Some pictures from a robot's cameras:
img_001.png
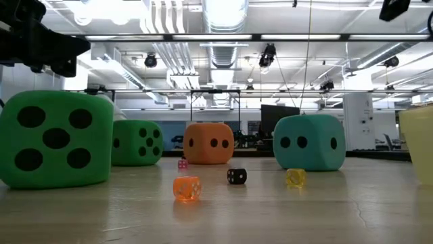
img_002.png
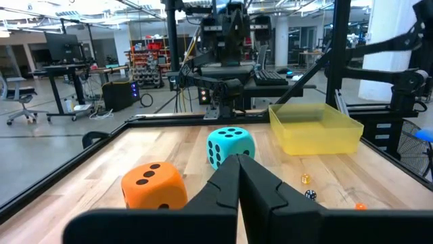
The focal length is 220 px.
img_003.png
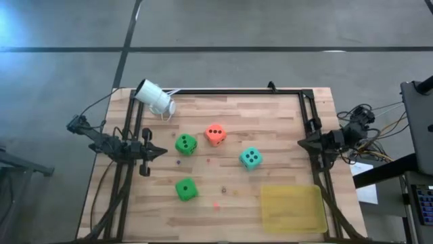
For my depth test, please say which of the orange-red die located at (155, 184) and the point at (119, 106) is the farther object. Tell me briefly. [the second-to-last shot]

The point at (119, 106), I'd say.

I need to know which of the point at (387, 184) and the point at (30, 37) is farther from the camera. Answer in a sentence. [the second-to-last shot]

My answer is the point at (30, 37).

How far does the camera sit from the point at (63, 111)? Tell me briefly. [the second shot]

Maybe 4.38 meters.

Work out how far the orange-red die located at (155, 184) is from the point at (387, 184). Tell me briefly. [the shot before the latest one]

0.41 meters or so.

